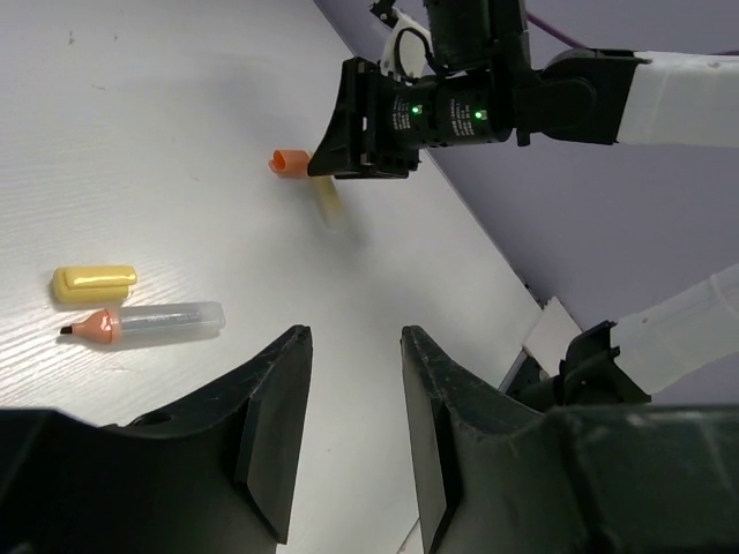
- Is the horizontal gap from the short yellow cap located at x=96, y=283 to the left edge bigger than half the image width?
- no
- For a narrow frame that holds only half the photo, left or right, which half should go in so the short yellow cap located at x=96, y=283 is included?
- left
